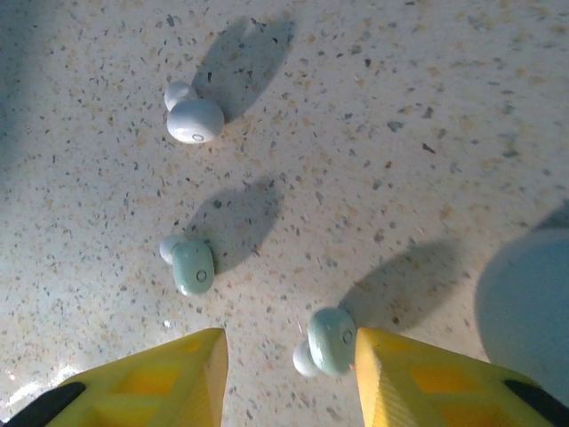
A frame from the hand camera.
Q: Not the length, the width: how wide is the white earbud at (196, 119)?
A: 1.7cm
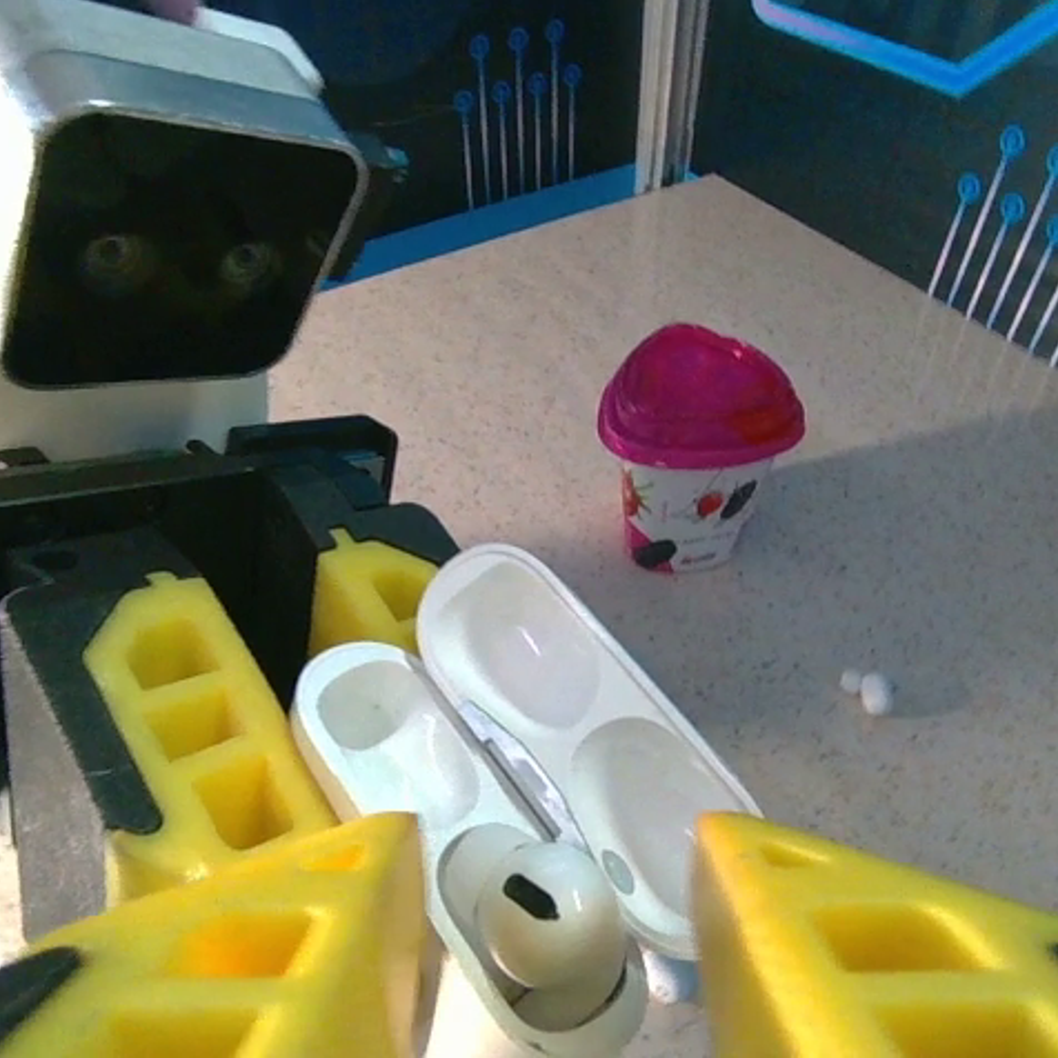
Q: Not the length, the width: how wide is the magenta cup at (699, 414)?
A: 8.9cm
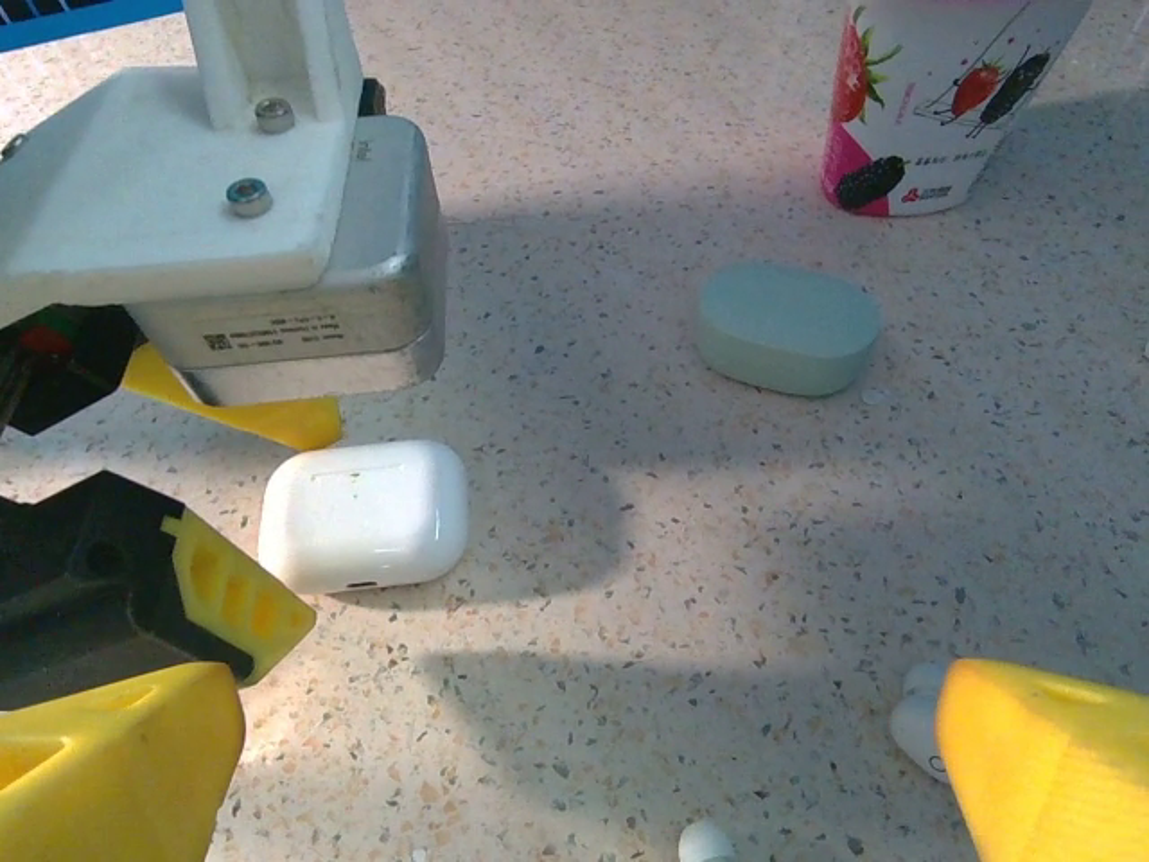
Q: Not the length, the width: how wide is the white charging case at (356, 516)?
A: 4.1cm
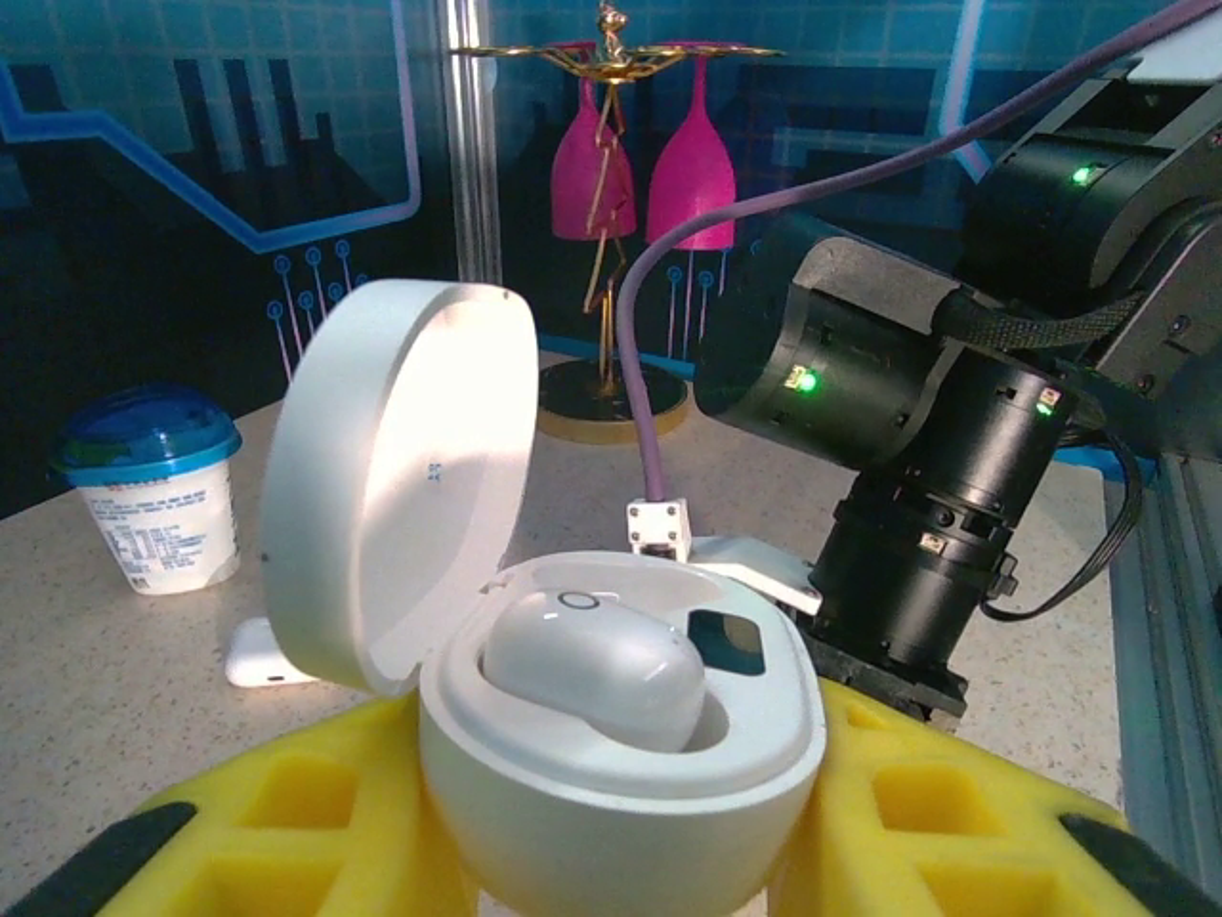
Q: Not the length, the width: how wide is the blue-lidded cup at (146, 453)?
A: 9.2cm
